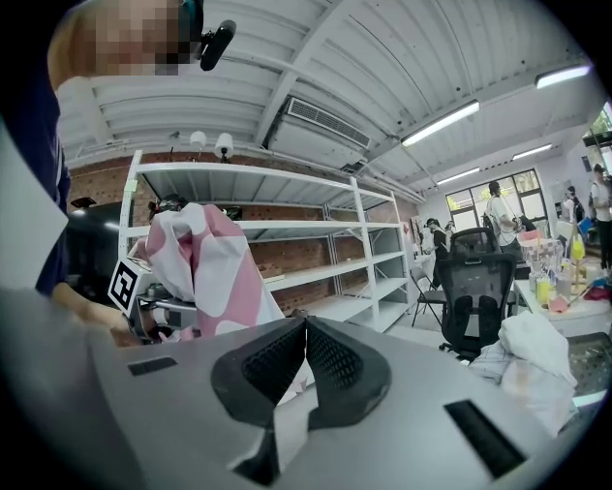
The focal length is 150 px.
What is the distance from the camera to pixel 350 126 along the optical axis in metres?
1.50

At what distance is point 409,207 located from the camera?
4.22m

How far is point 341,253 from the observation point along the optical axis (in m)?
2.16

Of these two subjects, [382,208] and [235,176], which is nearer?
[235,176]

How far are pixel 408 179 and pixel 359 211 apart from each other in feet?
10.49

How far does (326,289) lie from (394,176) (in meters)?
3.44

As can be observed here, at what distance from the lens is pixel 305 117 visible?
1244 millimetres

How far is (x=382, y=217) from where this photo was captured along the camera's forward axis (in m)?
2.95

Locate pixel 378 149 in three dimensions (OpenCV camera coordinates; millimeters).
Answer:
(1262, -1673, 2145)

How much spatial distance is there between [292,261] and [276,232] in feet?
1.84

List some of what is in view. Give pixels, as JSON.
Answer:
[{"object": "cloth", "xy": [205, 258]}]

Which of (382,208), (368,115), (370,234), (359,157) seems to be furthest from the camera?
(382,208)

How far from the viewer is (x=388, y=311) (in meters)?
1.89

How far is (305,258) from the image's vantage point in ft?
6.05

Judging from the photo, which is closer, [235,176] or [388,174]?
[235,176]

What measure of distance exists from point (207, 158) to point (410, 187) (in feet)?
16.92

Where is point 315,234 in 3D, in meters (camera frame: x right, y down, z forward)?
(0.117, -0.129, 1.849)

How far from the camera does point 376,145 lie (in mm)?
2159
